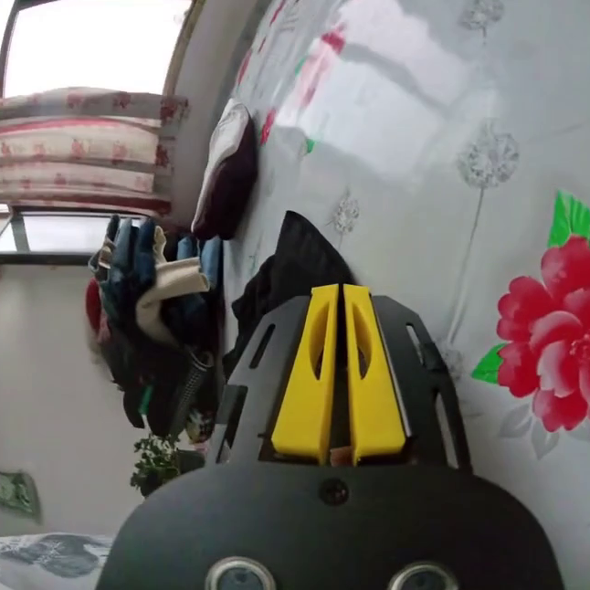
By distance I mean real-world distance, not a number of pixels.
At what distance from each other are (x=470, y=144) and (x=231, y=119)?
23.19 inches

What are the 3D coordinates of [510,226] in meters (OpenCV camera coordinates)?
(0.100, -0.032, 0.092)

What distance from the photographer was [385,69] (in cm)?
16.2

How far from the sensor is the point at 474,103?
0.100 m

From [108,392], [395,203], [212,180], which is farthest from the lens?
[108,392]

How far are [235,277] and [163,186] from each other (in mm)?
1599

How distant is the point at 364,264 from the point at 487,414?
128 millimetres

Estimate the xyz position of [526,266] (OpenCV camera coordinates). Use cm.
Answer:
(10.2, -1.3, 8.5)

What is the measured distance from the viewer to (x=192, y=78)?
1192mm

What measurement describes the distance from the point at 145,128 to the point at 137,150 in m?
0.169

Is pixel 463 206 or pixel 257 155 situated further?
pixel 257 155

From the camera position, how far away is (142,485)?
3.312 feet

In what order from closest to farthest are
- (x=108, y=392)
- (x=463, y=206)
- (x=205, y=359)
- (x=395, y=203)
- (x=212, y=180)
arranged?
(x=463, y=206), (x=395, y=203), (x=212, y=180), (x=205, y=359), (x=108, y=392)

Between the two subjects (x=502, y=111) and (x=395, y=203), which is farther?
(x=395, y=203)

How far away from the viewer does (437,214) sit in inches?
5.08

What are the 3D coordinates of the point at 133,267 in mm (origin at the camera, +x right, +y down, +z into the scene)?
(-426, -72, 609)

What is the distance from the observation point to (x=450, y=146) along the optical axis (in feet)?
0.387

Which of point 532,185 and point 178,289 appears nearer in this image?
point 532,185

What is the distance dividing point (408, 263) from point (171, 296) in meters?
0.621

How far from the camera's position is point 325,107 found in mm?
249

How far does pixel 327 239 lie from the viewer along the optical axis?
233 millimetres

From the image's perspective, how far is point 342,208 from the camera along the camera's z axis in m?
0.213

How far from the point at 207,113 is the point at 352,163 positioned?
172.5 centimetres
